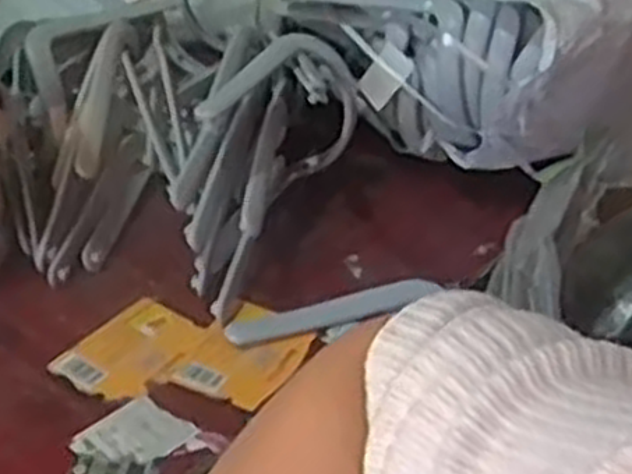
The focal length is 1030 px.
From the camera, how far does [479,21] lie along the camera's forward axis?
2.732 feet

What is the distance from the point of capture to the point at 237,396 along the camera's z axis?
700mm

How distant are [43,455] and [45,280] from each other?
0.184m

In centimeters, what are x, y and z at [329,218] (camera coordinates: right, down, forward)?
(1.2, -1.7, 88.2)

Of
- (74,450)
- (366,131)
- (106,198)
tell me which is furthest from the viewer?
(366,131)

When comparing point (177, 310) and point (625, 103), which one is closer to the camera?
point (177, 310)

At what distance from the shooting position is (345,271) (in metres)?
0.821

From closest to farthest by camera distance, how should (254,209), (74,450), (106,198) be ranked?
(74,450), (254,209), (106,198)

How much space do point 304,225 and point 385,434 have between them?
517 mm

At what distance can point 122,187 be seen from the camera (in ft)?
2.814

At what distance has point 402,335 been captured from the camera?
387mm

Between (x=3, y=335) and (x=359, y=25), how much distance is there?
1.317 feet

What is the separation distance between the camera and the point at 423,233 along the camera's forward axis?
886mm

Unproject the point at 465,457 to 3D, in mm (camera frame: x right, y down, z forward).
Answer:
(46, 68, 319)

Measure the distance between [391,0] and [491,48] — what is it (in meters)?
0.112

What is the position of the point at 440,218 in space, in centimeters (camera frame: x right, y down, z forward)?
(10.8, -1.7, 89.3)

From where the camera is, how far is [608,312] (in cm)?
93.8

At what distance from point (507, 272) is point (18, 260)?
38.5cm

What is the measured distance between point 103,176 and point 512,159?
34.6 centimetres

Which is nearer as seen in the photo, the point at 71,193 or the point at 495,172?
the point at 71,193

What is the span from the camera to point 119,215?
2.786 ft

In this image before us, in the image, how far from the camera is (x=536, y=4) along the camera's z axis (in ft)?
2.664

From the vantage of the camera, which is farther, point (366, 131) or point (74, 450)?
point (366, 131)
